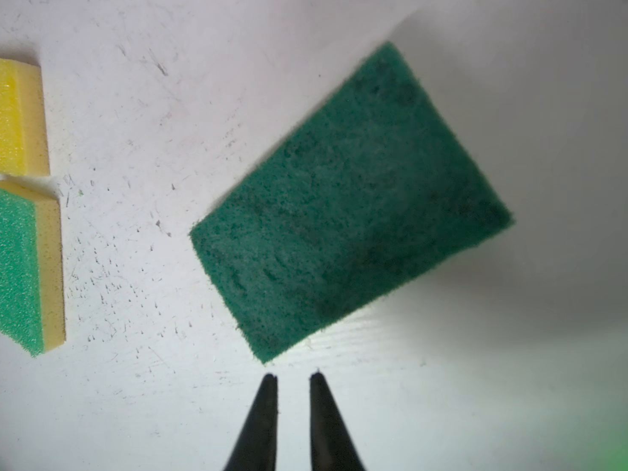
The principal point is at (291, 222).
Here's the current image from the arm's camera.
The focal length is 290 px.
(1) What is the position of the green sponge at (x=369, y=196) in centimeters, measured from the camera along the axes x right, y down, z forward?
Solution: 2.7, -0.9, 10.3
